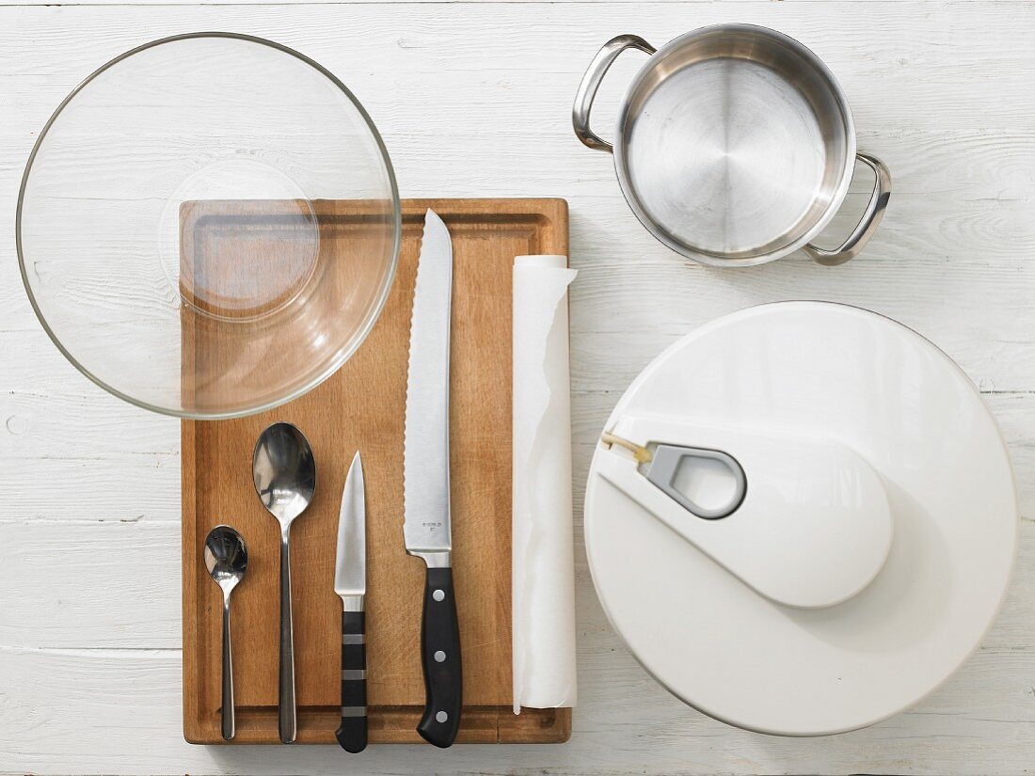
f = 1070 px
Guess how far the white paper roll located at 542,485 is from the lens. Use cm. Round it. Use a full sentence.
The white paper roll located at 542,485 is at a depth of 65 cm.
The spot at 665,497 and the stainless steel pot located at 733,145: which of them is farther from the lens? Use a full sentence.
As for the spot at 665,497 and the stainless steel pot located at 733,145, the farther away is the stainless steel pot located at 733,145.
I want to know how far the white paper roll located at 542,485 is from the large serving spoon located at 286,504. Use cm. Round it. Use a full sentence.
Between the white paper roll located at 542,485 and the large serving spoon located at 286,504, the distance is 16 cm.
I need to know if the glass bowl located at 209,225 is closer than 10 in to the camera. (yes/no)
no
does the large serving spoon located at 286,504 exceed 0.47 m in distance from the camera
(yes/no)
yes
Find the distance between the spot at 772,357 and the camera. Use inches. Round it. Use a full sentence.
Looking through the camera, the spot at 772,357 is about 24 in away.
